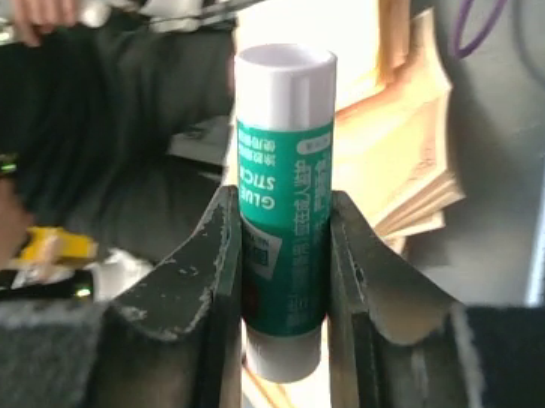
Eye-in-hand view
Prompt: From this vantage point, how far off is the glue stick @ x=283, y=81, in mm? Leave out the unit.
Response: 104

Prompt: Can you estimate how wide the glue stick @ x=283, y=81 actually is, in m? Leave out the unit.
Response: 0.018

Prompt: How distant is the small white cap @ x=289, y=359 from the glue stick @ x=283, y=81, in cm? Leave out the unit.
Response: 5.9

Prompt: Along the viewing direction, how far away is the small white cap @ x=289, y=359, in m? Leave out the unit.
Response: 0.122

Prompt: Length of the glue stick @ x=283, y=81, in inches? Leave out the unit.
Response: 2.8

